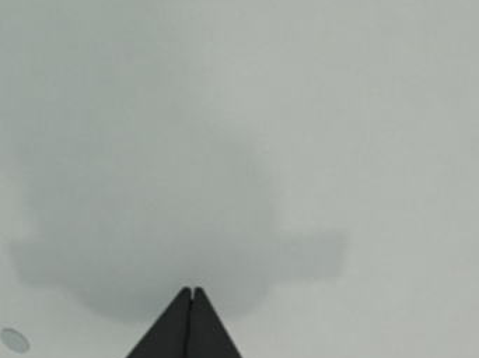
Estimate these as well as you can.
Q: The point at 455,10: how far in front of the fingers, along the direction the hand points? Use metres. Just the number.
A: 0.007
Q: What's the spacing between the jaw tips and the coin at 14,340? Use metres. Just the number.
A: 0.107
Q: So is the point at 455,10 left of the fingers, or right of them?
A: right
